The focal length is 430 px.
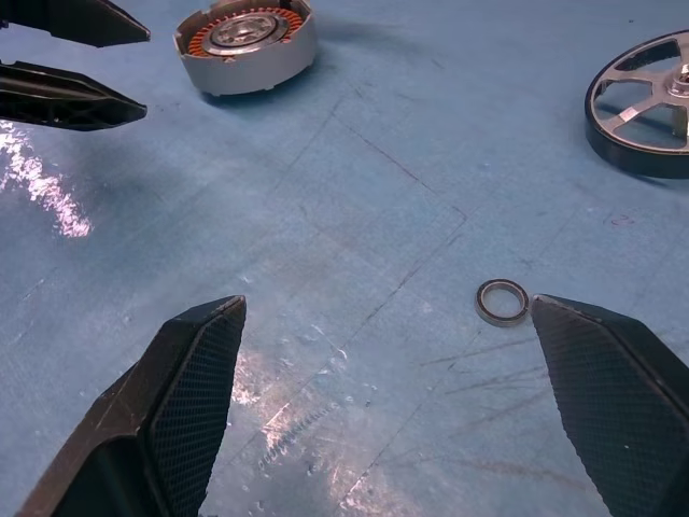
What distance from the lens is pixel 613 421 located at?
0.073 metres

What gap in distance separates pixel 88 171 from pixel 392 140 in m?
0.186

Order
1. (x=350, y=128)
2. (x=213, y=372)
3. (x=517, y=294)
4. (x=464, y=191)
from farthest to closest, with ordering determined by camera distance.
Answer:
(x=350, y=128), (x=464, y=191), (x=517, y=294), (x=213, y=372)

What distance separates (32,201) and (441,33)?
0.288 metres

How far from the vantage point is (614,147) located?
0.196 m

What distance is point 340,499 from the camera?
13.7cm

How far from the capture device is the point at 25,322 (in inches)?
7.80

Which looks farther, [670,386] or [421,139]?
[421,139]

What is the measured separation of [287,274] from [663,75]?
19.8 cm

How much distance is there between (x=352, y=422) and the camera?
0.492ft

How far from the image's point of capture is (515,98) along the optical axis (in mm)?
245

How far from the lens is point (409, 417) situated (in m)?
0.148

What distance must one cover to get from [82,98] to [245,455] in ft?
0.549

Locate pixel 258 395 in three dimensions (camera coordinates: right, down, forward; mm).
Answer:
(-30, 51, 161)

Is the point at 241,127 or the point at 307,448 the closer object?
the point at 307,448

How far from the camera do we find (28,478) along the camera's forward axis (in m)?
0.155

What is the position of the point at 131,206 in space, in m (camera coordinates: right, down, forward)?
(-0.116, -0.030, 0.236)

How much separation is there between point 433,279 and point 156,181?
0.168 meters

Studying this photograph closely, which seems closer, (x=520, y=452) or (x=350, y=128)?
(x=520, y=452)

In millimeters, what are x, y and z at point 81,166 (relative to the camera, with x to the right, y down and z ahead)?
(-162, -59, 265)

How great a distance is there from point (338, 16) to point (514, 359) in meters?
0.299

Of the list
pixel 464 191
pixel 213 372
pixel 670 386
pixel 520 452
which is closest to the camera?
pixel 670 386

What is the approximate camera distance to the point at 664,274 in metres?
0.167
